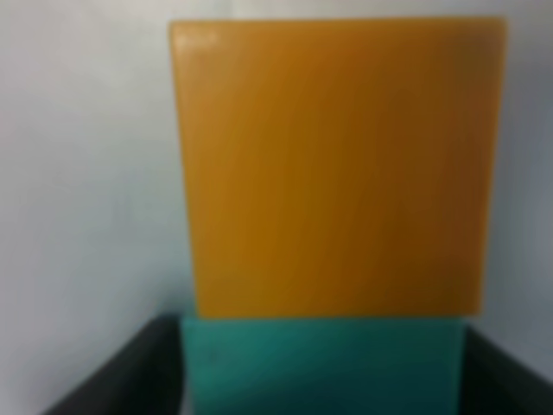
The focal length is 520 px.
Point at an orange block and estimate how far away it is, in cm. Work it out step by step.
Position in the image: (339, 137)
Opposite edges: (337, 21), (342, 316)
Size in the image = sqrt((342 - 337)**2 + (316 - 21)**2) = 295 px
True size ~ 4.5 cm
Depth = focal length * true size / size in the image = 520 * 4.5 / 295 = 7.9 cm
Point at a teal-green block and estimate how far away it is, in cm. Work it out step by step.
Position in the image: (337, 367)
Opposite edges: (187, 366), (460, 366)
Size in the image = 460 - 187 = 273 px
True size ~ 4.5 cm
Depth = focal length * true size / size in the image = 520 * 4.5 / 273 = 8.6 cm
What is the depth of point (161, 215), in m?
0.104
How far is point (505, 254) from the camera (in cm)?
11.0
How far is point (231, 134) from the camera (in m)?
0.074
